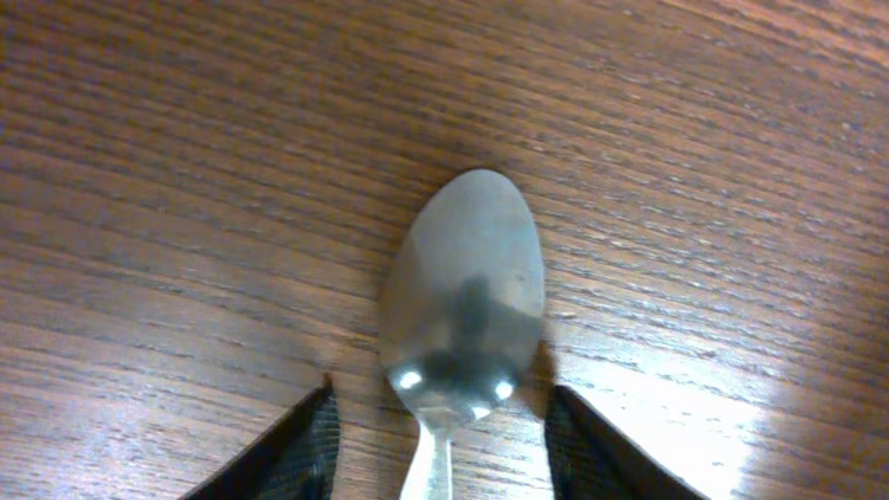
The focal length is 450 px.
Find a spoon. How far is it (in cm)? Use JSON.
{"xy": [461, 307], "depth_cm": 7.6}
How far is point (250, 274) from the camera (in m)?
0.09
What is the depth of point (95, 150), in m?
0.08
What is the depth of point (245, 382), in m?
0.10
